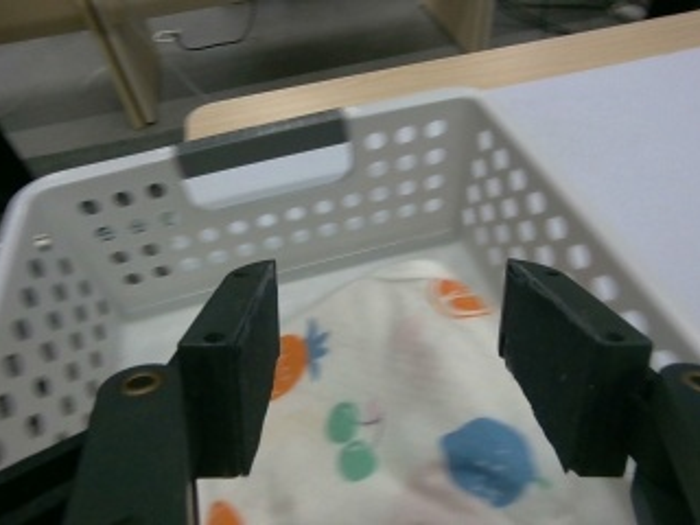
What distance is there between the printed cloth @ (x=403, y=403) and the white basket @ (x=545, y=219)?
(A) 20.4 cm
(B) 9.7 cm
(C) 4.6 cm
B
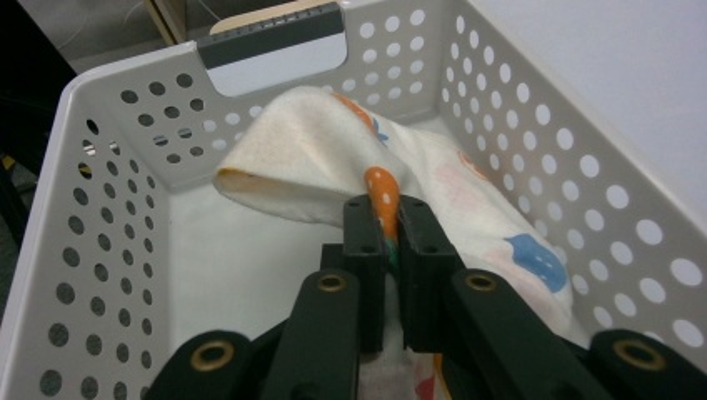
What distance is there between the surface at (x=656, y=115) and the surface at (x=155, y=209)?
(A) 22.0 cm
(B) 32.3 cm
B
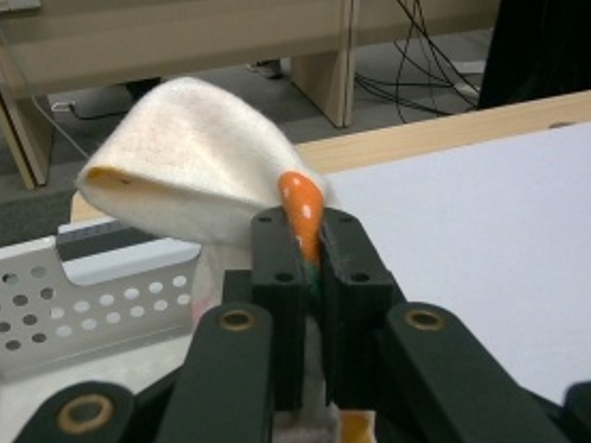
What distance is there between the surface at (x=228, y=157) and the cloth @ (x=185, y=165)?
1.4 cm
